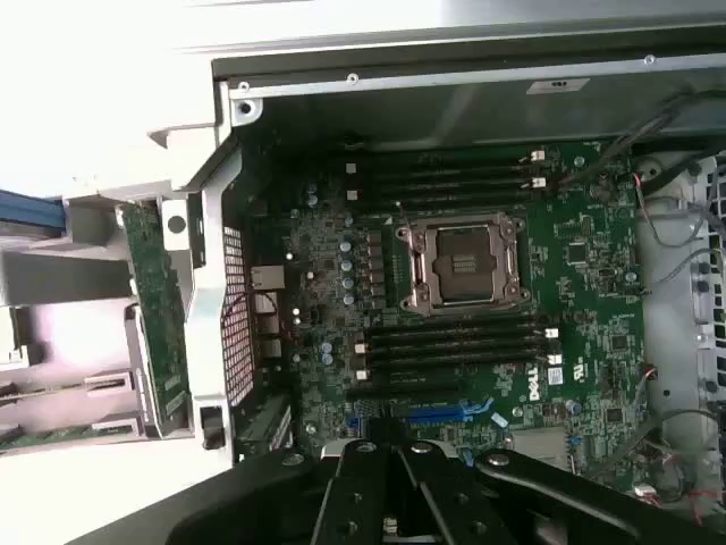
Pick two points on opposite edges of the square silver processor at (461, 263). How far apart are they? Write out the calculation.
Real size ≈ 8.3 cm
Opposite edges: (411, 268), (516, 259)
Size in the image = √((516 - 411)² + (268 - 259)²) = 105 px
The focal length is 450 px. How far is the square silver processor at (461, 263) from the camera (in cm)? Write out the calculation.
Distance from the camera = focal length · real size / size in the image = 450 · 8.3 / 105 = 35.6 cm
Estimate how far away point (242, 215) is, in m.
0.309
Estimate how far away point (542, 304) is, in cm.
35.6
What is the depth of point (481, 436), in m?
0.357
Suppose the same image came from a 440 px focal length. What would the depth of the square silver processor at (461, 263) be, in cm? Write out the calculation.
Distance from the camera = focal length · real size / size in the image = 440 · 8.3 / 105 = 34.8 cm
